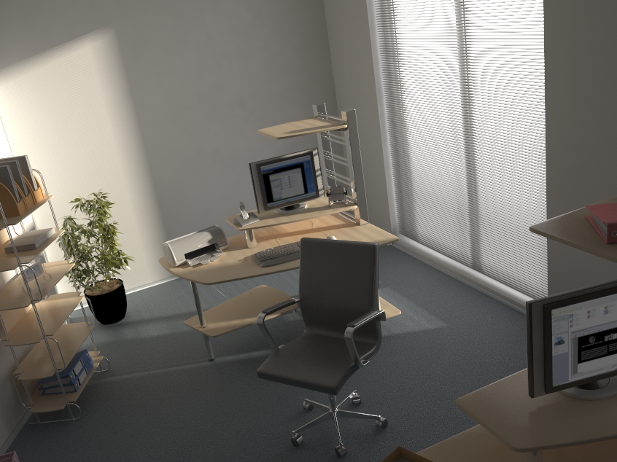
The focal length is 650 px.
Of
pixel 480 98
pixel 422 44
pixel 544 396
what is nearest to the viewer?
pixel 544 396

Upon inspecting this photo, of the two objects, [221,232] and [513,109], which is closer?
[513,109]

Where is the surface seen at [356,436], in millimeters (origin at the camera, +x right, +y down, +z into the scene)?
(270, 1163, 3645)

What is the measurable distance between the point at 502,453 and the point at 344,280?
146 centimetres

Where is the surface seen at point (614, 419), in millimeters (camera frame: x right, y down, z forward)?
(1024, 631, 2173)

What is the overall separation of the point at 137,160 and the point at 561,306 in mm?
4405

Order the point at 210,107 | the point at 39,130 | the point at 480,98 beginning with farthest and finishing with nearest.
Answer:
1. the point at 210,107
2. the point at 39,130
3. the point at 480,98

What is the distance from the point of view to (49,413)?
4.32 metres

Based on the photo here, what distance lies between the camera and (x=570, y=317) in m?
2.18

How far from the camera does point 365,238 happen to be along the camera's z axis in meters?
4.45

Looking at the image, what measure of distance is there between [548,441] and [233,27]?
470 centimetres

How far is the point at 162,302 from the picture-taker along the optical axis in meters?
5.72

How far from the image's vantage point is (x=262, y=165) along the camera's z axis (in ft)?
14.9

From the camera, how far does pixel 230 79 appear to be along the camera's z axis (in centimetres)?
593

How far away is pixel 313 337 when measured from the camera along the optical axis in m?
3.77

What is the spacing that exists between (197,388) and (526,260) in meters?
2.45

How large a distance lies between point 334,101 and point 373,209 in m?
1.13

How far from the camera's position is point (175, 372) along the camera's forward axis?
4571mm

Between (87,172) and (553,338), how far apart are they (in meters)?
4.47

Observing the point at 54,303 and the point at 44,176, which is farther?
the point at 44,176

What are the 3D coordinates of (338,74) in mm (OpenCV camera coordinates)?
(283, -1502, 6257)

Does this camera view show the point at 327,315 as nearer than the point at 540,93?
Yes

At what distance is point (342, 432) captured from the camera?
12.1 ft
